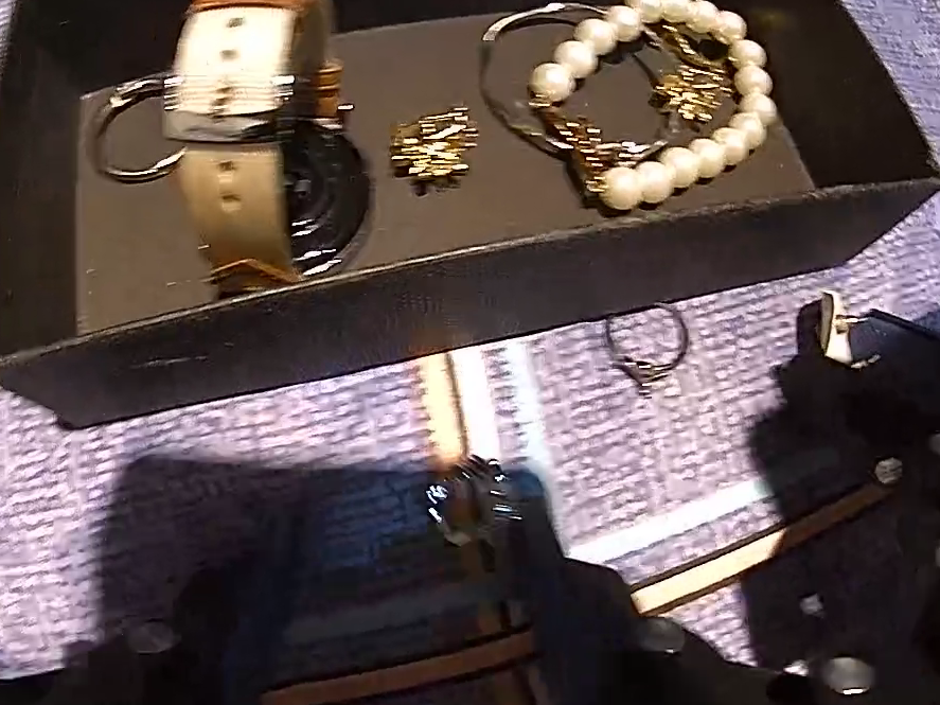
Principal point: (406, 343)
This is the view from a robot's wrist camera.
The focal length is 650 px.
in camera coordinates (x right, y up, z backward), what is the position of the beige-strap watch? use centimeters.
[-2.5, 3.7, -9.0]
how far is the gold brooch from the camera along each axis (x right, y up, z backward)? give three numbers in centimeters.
[0.5, 4.5, -14.3]
